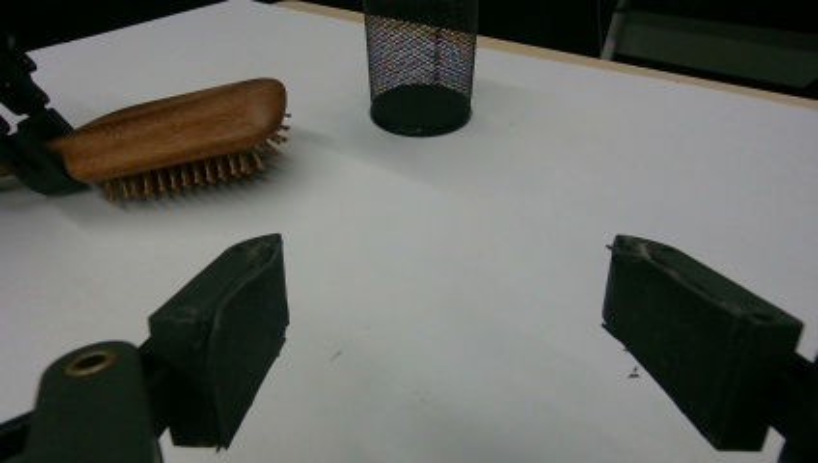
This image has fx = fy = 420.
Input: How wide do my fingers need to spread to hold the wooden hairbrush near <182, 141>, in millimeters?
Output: 59 mm
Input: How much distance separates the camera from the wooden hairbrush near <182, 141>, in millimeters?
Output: I'd say 239 mm.
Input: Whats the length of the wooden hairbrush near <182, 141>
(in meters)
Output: I make the wooden hairbrush near <182, 141> about 0.128 m.
